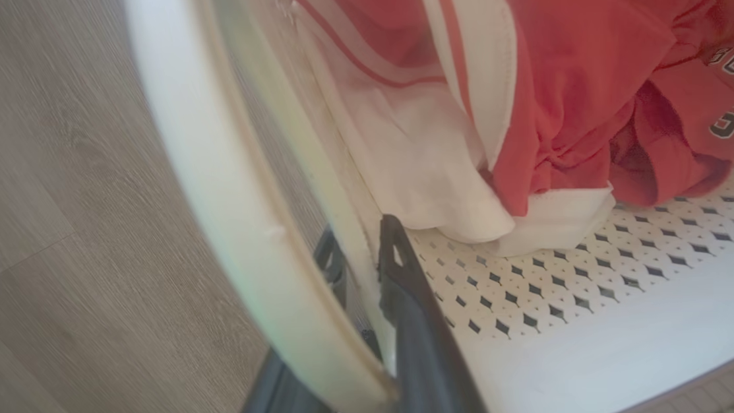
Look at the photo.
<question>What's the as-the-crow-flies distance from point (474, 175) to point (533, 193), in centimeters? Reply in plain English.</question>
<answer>Somewhere around 4.0 centimetres.</answer>
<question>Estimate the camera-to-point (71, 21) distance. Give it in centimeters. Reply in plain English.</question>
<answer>I'd say 32.5 centimetres.</answer>
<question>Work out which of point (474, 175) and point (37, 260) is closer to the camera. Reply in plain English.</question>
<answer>Pretty sure it's point (474, 175).</answer>
